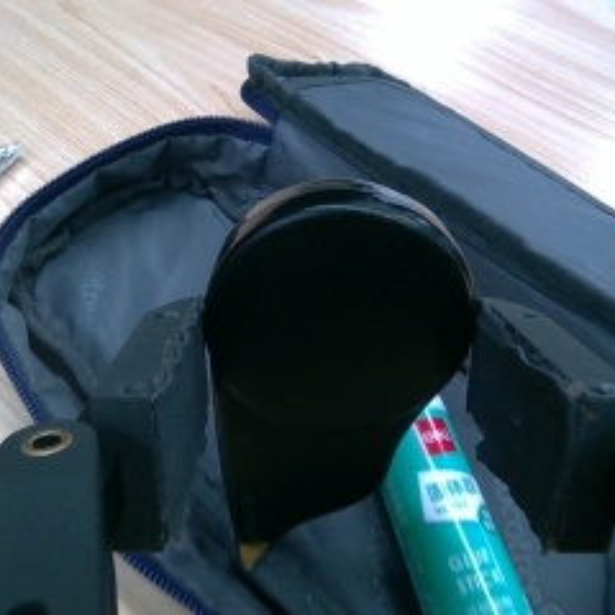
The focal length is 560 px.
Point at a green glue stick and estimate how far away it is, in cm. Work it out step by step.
Pixel: (449, 526)
Endpoints: (398, 541), (486, 505)
Size in the image = √((486 - 398)² + (541 - 505)²) = 95 px
Actual size ≈ 2.4 cm
Distance from the camera = focal length · actual size / size in the image = 560 · 2.4 / 95 = 14.1 cm
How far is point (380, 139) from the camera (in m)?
0.199
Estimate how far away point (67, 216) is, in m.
0.187
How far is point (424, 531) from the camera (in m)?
0.138
